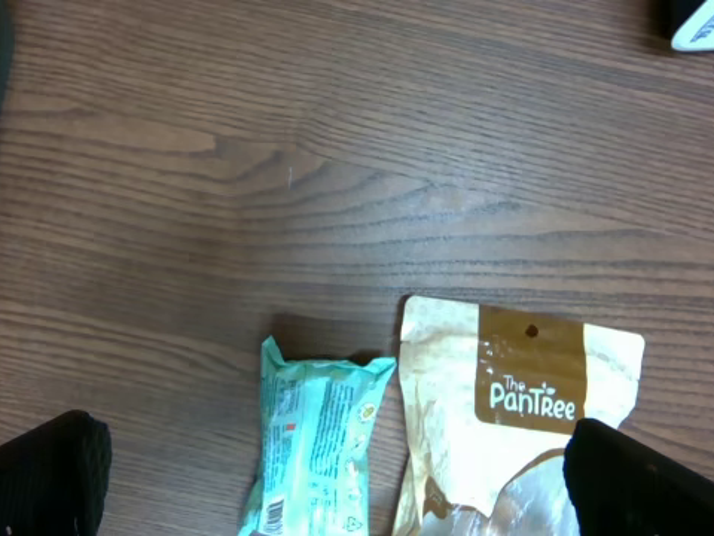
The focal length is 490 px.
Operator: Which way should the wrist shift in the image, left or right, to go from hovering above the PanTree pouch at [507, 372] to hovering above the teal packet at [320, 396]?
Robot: left
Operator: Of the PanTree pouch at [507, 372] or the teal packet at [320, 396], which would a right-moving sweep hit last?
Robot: the PanTree pouch
